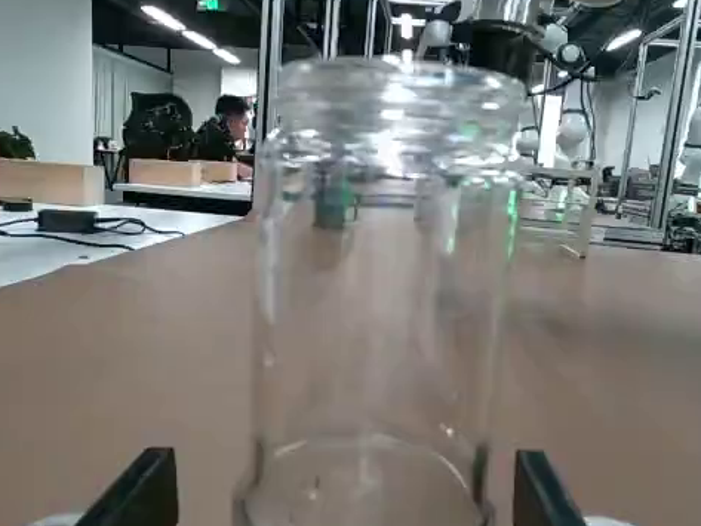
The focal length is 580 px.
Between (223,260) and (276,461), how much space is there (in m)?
0.687

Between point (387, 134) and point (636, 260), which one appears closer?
point (387, 134)

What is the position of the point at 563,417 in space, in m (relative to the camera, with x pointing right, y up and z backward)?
(0.130, -0.094, -0.341)

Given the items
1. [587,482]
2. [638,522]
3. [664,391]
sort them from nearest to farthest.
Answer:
[638,522] → [587,482] → [664,391]

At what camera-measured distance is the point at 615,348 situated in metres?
0.488

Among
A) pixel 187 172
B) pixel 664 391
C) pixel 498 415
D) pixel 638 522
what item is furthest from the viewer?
pixel 187 172

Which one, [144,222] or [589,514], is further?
[144,222]

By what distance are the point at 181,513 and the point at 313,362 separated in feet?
0.523

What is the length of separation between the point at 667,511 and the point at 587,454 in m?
0.054

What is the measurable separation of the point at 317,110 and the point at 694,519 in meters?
0.253

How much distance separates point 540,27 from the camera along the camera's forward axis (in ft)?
1.739

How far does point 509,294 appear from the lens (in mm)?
684

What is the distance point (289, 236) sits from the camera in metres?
0.102

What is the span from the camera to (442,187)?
3.73 inches

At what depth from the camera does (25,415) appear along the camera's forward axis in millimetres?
301

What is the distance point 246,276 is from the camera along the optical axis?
679 mm

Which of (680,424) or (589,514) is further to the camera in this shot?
(680,424)

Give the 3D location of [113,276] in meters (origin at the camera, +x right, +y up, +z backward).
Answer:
(-0.255, -0.015, -0.633)

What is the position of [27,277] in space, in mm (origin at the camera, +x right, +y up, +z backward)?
(-341, -16, -622)

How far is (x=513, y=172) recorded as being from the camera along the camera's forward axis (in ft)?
0.332

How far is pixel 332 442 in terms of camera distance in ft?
0.345

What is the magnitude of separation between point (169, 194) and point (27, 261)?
142.5cm

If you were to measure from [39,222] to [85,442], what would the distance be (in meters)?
0.799
